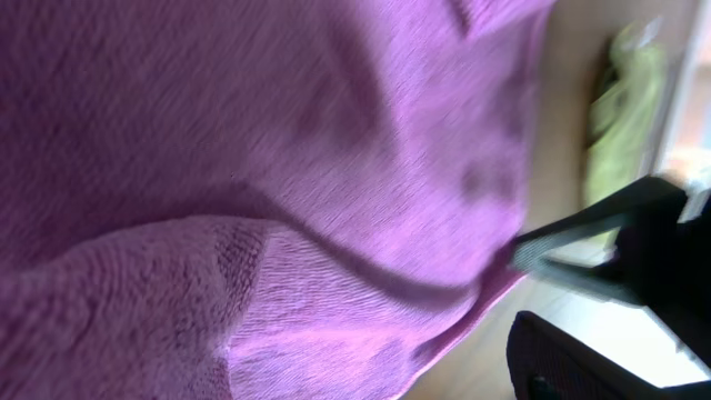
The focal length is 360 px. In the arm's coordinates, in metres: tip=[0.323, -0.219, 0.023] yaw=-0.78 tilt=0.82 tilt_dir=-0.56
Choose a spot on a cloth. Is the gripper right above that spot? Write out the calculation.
Cloth: pixel (262, 148)
Where the gripper would land: (281, 283)
Gap right in the picture ≈ -0.001 m
Gap up in the picture ≈ 0.044 m
Picture right, in the arm's axes = (cos(yaw), sin(yaw)) = (cos(-0.78), sin(-0.78)) = (0.711, -0.703)
Picture up, in the arm's axes = (-sin(yaw), cos(yaw)) = (0.703, 0.711)
Move = gap right * picture right + gap up * picture up = -0.001 * (0.711, -0.703) + 0.044 * (0.703, 0.711) = (0.030, 0.032) m
Goal = tip + move = (0.323, -0.219) + (0.030, 0.032) = (0.353, -0.187) m
Distance to move = sqrt(0.030^2 + 0.032^2) = 0.044 m
Lined up (within 0.02 m)? 0.044 >= 0.02, so no
